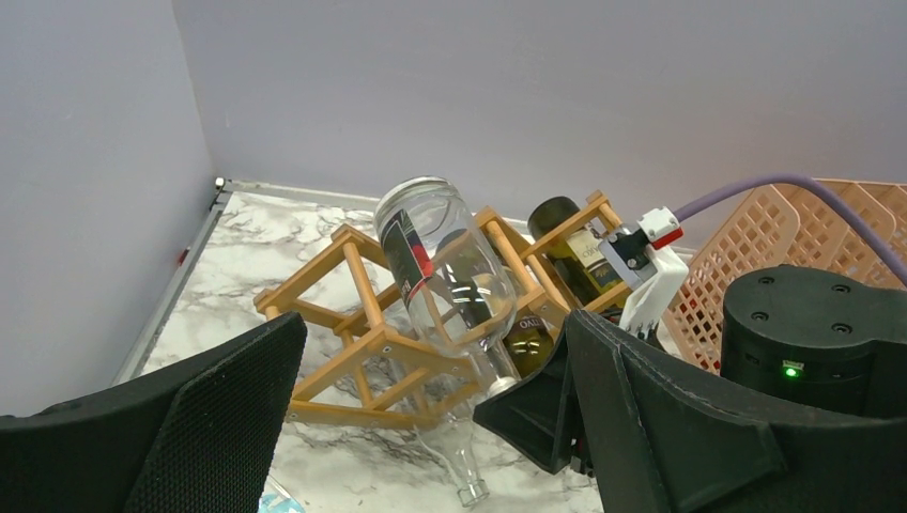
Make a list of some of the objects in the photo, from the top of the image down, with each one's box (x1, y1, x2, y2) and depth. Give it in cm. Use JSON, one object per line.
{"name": "wooden wine rack", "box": [255, 191, 630, 430], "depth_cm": 51.5}
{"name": "dark wine bottle", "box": [437, 230, 493, 329], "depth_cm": 38.1}

